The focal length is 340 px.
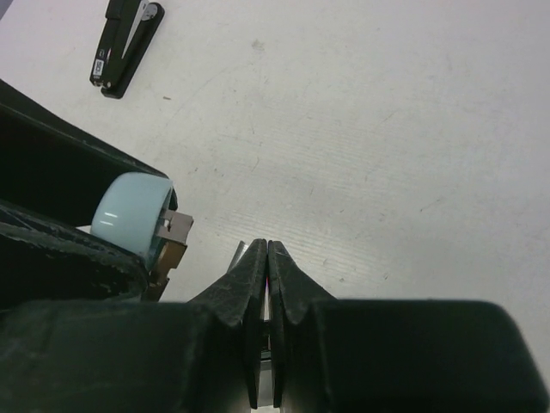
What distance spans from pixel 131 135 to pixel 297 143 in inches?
8.26

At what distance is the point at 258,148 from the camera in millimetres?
365

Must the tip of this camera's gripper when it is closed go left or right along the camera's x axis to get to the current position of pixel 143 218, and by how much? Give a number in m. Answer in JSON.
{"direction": "left", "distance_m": 0.031}

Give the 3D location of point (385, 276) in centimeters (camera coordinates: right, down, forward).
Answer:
(9.7, 6.2, 29.4)

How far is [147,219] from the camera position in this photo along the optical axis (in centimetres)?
8.9

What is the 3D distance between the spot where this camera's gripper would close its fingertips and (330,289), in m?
0.171

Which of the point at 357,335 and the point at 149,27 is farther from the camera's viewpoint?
the point at 149,27

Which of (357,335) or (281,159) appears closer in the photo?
(357,335)

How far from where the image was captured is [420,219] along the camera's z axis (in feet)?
0.987

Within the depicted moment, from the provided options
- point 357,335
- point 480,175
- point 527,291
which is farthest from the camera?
point 480,175

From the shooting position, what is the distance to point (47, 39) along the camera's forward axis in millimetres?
519

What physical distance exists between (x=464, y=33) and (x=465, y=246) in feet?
0.736

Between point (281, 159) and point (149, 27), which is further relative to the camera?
point (149, 27)

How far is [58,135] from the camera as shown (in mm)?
101

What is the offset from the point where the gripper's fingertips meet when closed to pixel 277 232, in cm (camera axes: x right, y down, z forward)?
(0.7, 0.8, 18.1)

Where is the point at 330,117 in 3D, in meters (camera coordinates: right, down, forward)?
(0.060, -0.092, 0.355)

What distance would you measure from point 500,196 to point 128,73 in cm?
44.7

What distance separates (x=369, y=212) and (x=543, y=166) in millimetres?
152

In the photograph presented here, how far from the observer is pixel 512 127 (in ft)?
1.004

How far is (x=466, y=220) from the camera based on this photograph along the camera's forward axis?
11.47 inches

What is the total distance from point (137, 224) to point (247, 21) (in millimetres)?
413

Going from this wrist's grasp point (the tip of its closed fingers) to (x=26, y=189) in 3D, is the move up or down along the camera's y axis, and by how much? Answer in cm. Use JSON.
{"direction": "up", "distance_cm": 2.4}

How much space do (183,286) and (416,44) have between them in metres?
0.351

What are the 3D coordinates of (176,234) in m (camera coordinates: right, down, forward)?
(-0.028, 0.009, 0.099)

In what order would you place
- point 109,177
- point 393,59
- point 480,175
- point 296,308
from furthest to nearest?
point 393,59 > point 480,175 > point 109,177 > point 296,308

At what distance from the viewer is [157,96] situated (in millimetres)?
424

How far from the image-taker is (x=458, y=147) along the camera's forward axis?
313 millimetres
